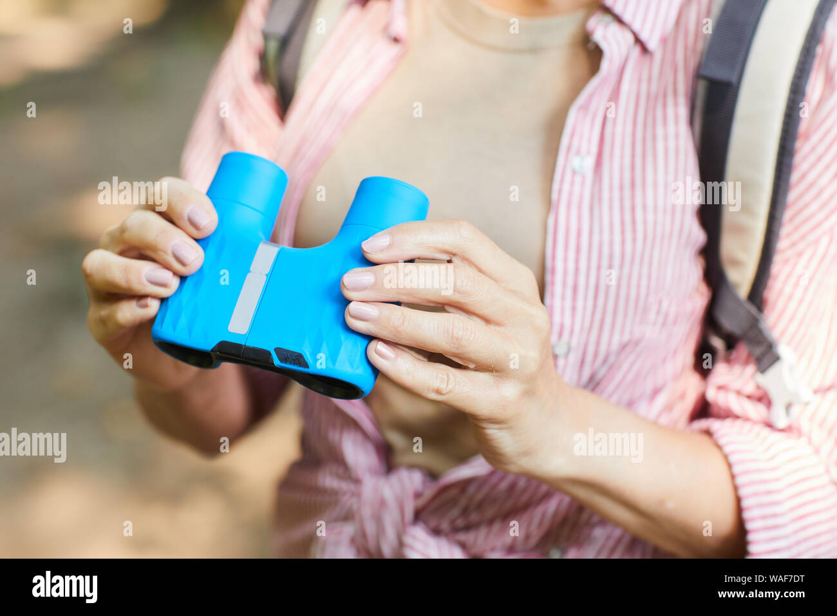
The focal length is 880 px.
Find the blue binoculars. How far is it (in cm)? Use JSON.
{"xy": [279, 282], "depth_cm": 39.8}
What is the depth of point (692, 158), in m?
0.443
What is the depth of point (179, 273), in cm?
40.4
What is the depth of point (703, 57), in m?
0.428
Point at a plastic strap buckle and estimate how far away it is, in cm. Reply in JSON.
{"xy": [783, 387], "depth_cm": 44.1}
